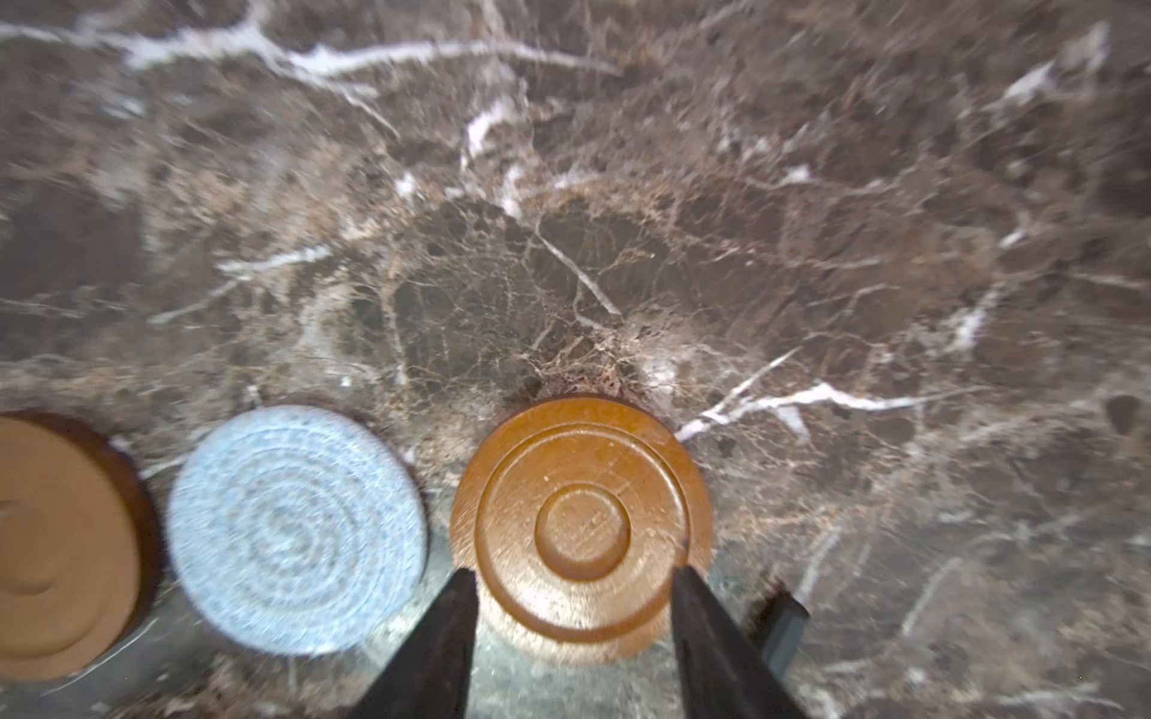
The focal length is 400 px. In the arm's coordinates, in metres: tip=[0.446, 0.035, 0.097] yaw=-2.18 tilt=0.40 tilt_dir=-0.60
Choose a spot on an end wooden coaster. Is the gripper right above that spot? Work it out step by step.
End wooden coaster: pixel (579, 517)
Spot straight below the gripper: (572, 479)
Gap right in the picture ≈ 0.004 m
Gap up in the picture ≈ -0.016 m
Picture right, in the arm's axes = (cos(yaw), sin(yaw)) = (cos(-2.18), sin(-2.18)) = (-0.572, -0.820)
Picture up, in the arm's axes = (-sin(yaw), cos(yaw)) = (0.820, -0.572)
Move = gap right * picture right + gap up * picture up = 0.004 * (-0.572, -0.820) + (-0.016) * (0.820, -0.572) = (-0.015, 0.006) m
New position = tip + move = (0.446, 0.035) + (-0.015, 0.006) = (0.431, 0.041) m
Length of the move = sqrt((-0.015)^2 + 0.006^2) = 0.016 m
Lined up (within 0.02 m)? 0.016 < 0.02, so yes
